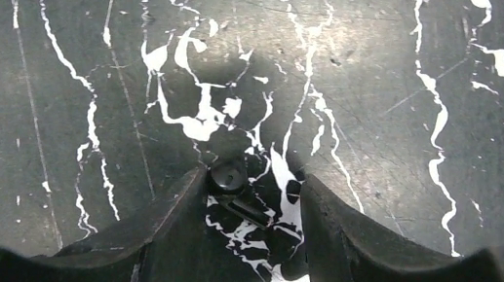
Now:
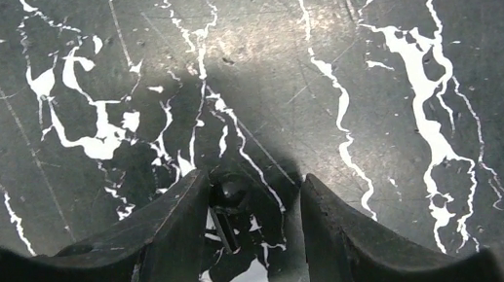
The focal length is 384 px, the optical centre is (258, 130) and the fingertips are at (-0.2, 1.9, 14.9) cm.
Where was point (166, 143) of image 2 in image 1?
[262, 134]
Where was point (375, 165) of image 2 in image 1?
[462, 187]
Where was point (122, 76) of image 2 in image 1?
[231, 62]
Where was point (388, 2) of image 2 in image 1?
out of view
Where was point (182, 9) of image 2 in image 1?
[300, 4]
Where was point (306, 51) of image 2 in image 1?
[413, 62]
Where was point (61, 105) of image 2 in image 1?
[169, 82]
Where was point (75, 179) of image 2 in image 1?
[170, 155]
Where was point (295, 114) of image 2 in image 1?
[392, 124]
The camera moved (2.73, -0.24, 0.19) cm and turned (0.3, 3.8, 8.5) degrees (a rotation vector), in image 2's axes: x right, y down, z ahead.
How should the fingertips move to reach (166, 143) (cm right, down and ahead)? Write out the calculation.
Match in image 1: (262, 134)
Lens distortion: small
Corrected for the turn = (262, 134) rotated by (-0.3, -3.8, -8.5) degrees = (237, 137)
Parallax in x = 237 - 166 = 71 px
Pixels from centre = 237 - 258 = -21 px
Depth = (focal length × move right - pixels from centre × move ahead) / parallax = (384 × 2.73 - (-21) × 0.19) / 71 = (1048.32 - (-3.99)) / 71 = 1052.31 / 71 = 14.8 cm
Right of the camera = (x - centre x) × depth / focal length = (166 - 258) × 14.8 / 384 = -3.5 cm
Down from the camera = (y - centre y) × depth / focal length = (143 - 130) × 14.8 / 384 = 0.5 cm
From the fingertips = (right, down, depth) - fingertips = (-3.5, 0.5, 14.8) - (-0.2, 1.9, 14.9) = (-3.3, -1.4, -0.1) cm
Between the fingers? maybe
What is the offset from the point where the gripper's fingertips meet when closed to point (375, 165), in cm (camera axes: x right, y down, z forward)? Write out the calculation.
Match in image 1: (462, 187)
Lens distortion: small
Corrected for the turn = (462, 187) rotated by (-0.3, -3.8, -8.5) degrees = (437, 159)
Parallax in x = 437 - 375 = 62 px
Pixels from centre = 437 - 258 = 179 px
Depth = (focal length × move right - pixels from centre × move ahead) / parallax = (384 × 2.73 - 179 × 0.19) / 62 = (1048.32 - 34.01) / 62 = 1014.31 / 62 = 16.4 cm
Right of the camera = (x - centre x) × depth / focal length = (375 - 258) × 16.4 / 384 = 5.0 cm
Down from the camera = (y - centre y) × depth / focal length = (165 - 130) × 16.4 / 384 = 1.5 cm
From the fingertips = (right, down, depth) - fingertips = (5.0, 1.5, 16.4) - (-0.2, 1.9, 14.9) = (5.2, -0.4, 1.5) cm
Between the fingers? no
